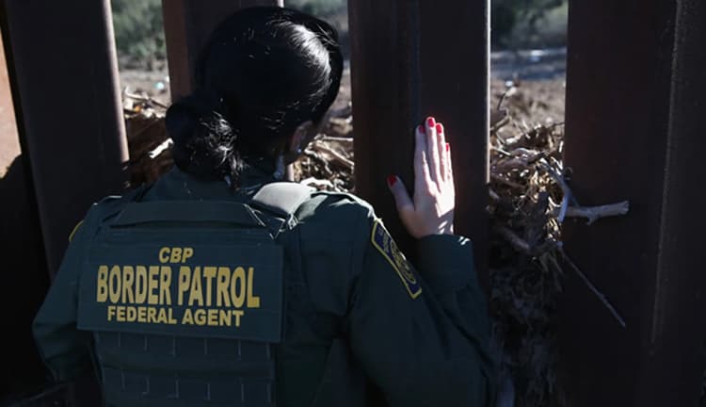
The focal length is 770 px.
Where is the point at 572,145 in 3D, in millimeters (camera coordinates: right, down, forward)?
(501, -132, 1743)

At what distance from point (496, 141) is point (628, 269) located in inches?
32.2

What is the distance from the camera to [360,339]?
1.28 metres

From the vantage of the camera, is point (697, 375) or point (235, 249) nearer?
point (235, 249)

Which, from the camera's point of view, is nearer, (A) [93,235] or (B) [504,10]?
(A) [93,235]

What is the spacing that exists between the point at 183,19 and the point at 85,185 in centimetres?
51

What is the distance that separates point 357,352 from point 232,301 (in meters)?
0.23

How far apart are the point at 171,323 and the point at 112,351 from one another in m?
0.15

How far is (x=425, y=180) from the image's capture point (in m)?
1.47

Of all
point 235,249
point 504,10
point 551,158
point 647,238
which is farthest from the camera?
point 504,10

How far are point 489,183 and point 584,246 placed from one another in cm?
33

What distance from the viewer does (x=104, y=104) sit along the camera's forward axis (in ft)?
6.47

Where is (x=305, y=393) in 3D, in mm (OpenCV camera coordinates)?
(-82, 326, 1315)

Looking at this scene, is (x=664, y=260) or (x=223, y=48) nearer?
(x=223, y=48)

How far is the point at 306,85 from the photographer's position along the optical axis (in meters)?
1.34

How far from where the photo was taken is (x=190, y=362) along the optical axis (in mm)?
1330

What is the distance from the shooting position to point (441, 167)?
1515 millimetres

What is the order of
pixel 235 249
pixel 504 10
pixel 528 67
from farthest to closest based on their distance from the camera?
1. pixel 504 10
2. pixel 528 67
3. pixel 235 249

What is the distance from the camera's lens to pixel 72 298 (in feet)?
4.75

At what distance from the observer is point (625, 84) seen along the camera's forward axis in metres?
1.60

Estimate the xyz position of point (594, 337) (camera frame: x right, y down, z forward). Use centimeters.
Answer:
(56, 31, 178)

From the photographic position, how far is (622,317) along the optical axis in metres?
1.70

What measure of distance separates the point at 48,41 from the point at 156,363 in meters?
0.95
